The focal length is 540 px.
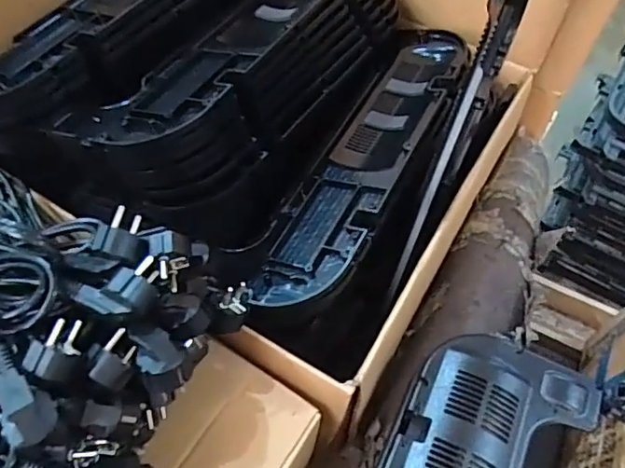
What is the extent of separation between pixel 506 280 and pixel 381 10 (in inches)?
15.19

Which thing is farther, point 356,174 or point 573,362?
point 573,362

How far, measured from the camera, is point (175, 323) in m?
0.41

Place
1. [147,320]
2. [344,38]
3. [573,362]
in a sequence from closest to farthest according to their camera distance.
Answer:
[147,320] < [344,38] < [573,362]

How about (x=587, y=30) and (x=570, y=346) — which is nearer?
(x=587, y=30)

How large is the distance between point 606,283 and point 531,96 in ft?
3.12

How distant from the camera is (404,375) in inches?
22.85

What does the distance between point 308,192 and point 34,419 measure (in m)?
0.35

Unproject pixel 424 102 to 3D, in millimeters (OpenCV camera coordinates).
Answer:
(138, -162, 661)

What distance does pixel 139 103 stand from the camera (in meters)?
0.55

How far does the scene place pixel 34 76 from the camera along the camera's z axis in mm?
523

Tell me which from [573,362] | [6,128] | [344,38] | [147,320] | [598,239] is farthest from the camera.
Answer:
[598,239]

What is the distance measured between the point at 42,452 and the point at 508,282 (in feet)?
1.68

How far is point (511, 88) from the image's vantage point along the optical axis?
742 mm

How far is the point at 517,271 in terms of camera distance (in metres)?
0.66

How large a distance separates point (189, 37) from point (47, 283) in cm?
36.2

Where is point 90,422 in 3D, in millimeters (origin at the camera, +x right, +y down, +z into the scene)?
(-152, 130, 369)

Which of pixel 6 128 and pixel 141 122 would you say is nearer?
pixel 141 122

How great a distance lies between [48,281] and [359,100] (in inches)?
17.65

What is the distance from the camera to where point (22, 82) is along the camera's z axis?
0.53 m

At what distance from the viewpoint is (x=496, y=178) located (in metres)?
0.74

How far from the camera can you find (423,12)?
75.3 centimetres

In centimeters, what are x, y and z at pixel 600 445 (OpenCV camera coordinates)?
(32.2, 23.6, 60.1)
